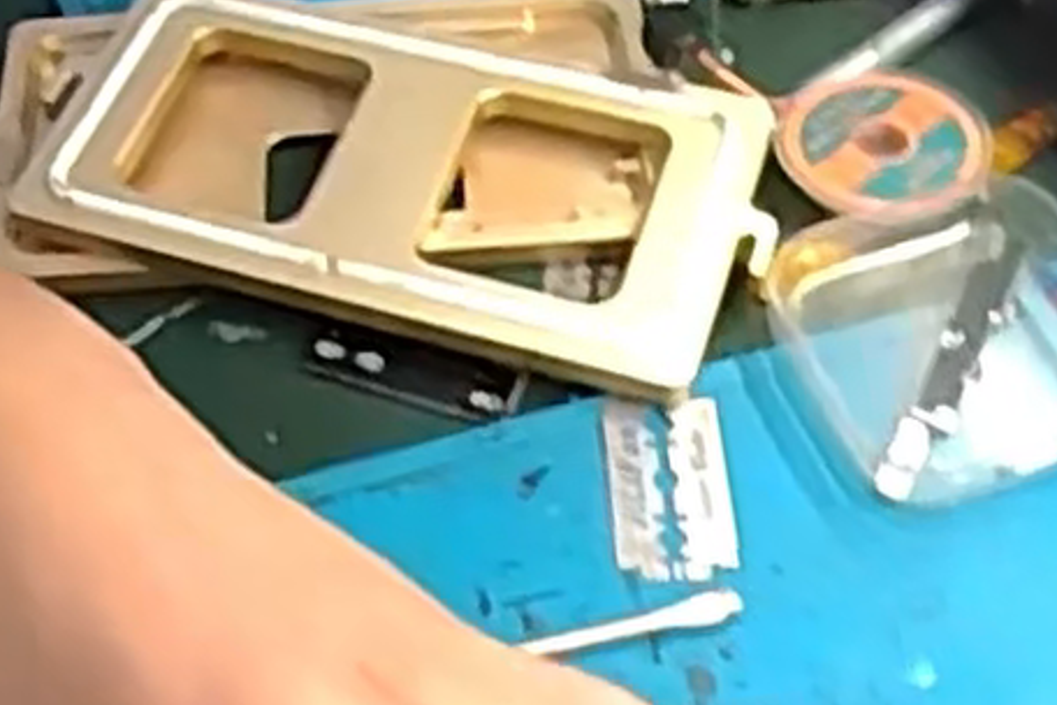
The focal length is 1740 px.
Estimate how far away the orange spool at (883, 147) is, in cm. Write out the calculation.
Opposite edges: (773, 147), (993, 147)
Real span ≈ 4.9 cm
Span in the image = 993 - 773 = 220 px
Distance from the camera = focal length * real span / span in the image = 1740 * 4.9 / 220 = 38.8 cm
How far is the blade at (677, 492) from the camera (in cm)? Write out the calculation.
Opposite edges: (671, 404), (692, 586)
Real span ≈ 3.5 cm
Span in the image = sqrt((692 - 671)^2 + (586 - 404)^2) = 183 px
Distance from the camera = focal length * real span / span in the image = 1740 * 3.5 / 183 = 33.3 cm
